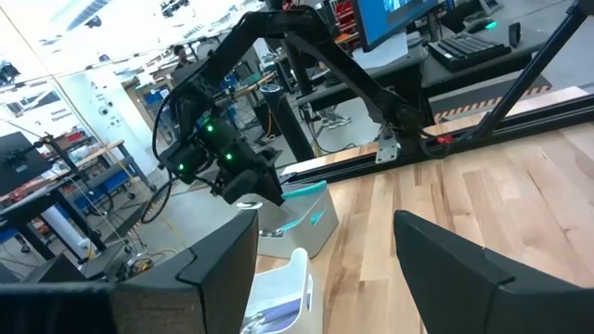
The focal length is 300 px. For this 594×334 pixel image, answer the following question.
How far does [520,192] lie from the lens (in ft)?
1.50

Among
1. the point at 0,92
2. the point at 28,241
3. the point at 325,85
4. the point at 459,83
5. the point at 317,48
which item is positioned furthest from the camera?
the point at 0,92

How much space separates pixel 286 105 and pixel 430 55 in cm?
102.5

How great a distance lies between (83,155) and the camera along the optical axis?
13.361 ft

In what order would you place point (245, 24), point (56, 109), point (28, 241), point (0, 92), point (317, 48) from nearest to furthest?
point (245, 24), point (317, 48), point (28, 241), point (0, 92), point (56, 109)

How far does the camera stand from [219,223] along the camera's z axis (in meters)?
2.89

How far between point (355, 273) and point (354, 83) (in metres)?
0.36

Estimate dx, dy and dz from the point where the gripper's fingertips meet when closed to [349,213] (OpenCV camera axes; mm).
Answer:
(90, 70, 496)

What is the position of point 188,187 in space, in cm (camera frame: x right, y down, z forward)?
(-159.7, 26.1, 432.5)

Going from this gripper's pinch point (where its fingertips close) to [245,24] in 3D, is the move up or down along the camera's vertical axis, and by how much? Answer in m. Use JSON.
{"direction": "up", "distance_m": 0.263}

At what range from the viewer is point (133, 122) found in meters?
5.32

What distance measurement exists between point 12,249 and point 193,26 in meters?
4.07

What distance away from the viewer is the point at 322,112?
115.4 cm

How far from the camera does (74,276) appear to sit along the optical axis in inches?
87.81

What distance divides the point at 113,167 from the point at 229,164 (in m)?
4.38

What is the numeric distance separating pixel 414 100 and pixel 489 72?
8.71 inches

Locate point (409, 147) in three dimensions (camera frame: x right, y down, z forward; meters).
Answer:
(0.244, -0.050, 0.665)

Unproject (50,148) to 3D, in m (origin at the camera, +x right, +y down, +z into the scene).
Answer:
(-2.480, -0.208, 2.958)

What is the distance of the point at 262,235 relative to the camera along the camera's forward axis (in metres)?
0.57

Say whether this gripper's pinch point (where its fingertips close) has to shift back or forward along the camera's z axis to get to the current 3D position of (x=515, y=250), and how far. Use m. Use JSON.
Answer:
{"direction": "forward", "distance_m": 0.268}

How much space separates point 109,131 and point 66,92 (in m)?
0.81

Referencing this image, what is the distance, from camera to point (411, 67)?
3.119ft

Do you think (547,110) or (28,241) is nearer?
(547,110)

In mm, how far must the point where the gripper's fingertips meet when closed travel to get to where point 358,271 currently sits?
386

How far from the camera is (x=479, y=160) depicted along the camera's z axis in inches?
22.55

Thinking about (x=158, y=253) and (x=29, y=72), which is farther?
(x=29, y=72)
